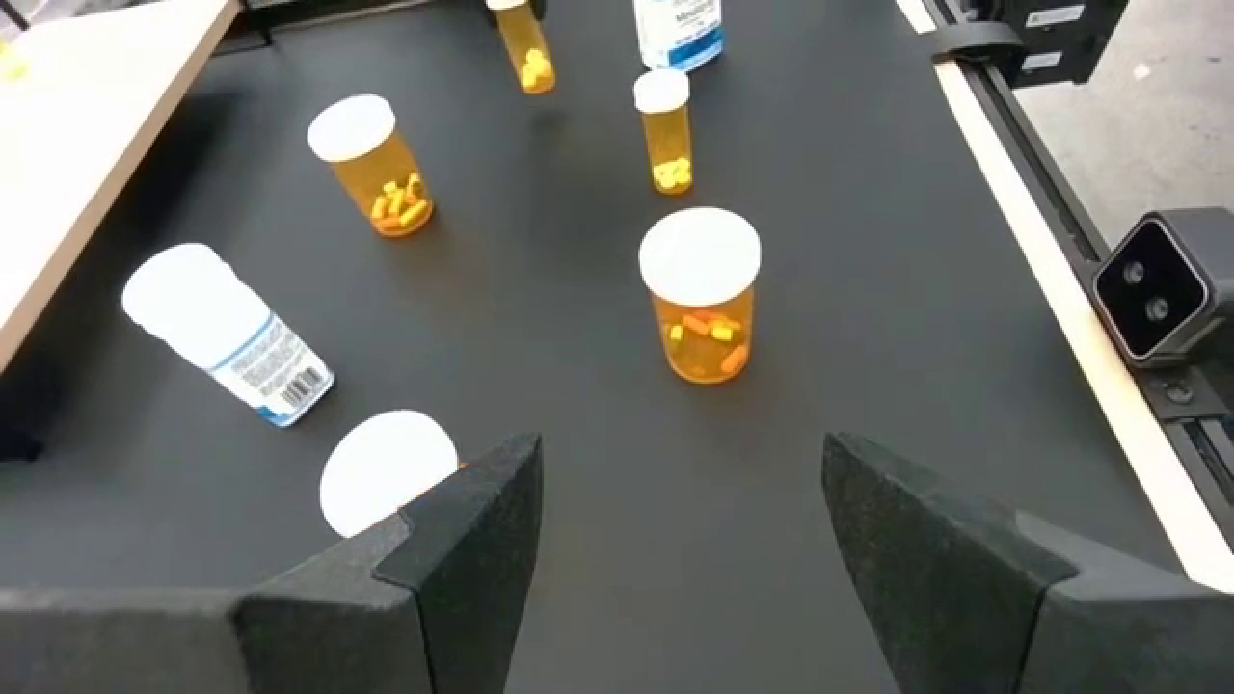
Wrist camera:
Ignore everything else; how wide is the white bottle @ (186, 299)?
Best guess: 0.037m.

I want to know how far the white cap @ (700, 251) is from the white bottle @ (186, 299).
Somewhere around 0.205m.

Does the white cap @ (700, 251) stretch wider than 0.095m? Yes or no?
No

